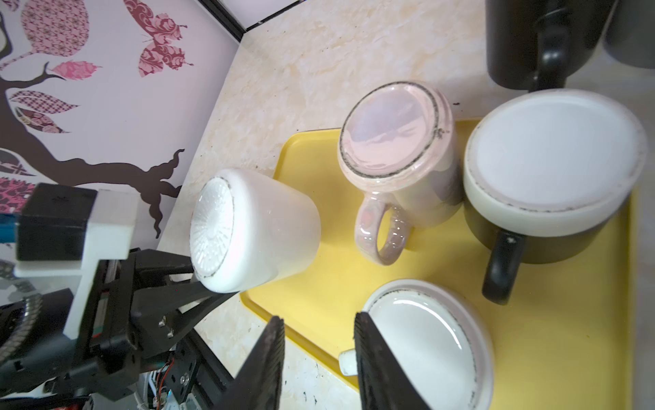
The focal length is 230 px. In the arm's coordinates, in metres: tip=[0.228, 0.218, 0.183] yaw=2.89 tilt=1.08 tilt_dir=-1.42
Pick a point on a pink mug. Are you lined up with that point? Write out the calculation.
Pink mug: pixel (393, 135)
Where the gripper would land if it went straight down: (390, 322)
Error right in the picture ≈ 0.034 m
Error up in the picture ≈ 0.108 m
Picture right, in the arm's axes = (cos(yaw), sin(yaw)) = (cos(2.89), sin(2.89)) = (-0.969, 0.249)
Picture up, in the arm's axes = (-sin(yaw), cos(yaw)) = (-0.249, -0.969)
Move = error right × picture right + error up × picture up = 0.034 × (-0.969, 0.249) + 0.108 × (-0.249, -0.969) = (-0.060, -0.096) m
Target = tip + move = (0.228, 0.218) + (-0.060, -0.096) = (0.168, 0.122) m
Length of the move = √((-0.060)² + (-0.096)²) = 0.113 m
Lined up (within 0.02 m)? 0.113 ≥ 0.02, so no
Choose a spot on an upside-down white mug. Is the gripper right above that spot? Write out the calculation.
Upside-down white mug: pixel (425, 340)
Where the gripper would land if it went straight down: (390, 322)
Error right in the picture ≈ 0.020 m
Error up in the picture ≈ -0.009 m
Picture right, in the arm's axes = (cos(yaw), sin(yaw)) = (cos(2.89), sin(2.89)) = (-0.969, 0.249)
Picture up, in the arm's axes = (-sin(yaw), cos(yaw)) = (-0.249, -0.969)
Move = error right × picture right + error up × picture up = 0.020 × (-0.969, 0.249) + (-0.009) × (-0.249, -0.969) = (-0.017, 0.014) m
Target = tip + move = (0.228, 0.218) + (-0.017, 0.014) = (0.211, 0.232) m
Length of the move = √((-0.017)² + 0.014²) = 0.022 m
Lined up (within 0.02 m)? 0.022 ≥ 0.02, so no
